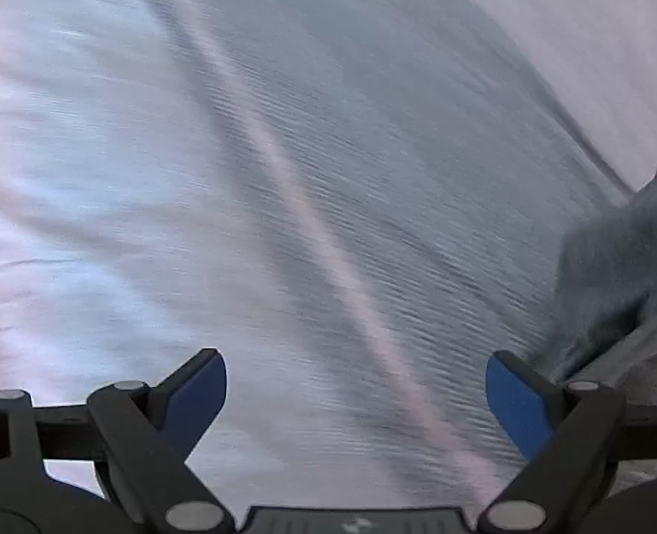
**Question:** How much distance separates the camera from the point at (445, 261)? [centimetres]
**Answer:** Roughly 49.1 centimetres.

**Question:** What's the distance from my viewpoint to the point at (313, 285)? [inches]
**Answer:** That's 19.2 inches.

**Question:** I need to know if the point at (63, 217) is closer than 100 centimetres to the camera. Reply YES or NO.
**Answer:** YES

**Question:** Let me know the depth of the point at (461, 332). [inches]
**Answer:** About 17.9 inches.

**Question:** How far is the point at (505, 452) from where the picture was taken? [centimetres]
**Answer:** 39.1 centimetres, roughly.

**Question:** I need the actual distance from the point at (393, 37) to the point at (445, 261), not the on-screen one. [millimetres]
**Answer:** About 270 millimetres, straight-line.

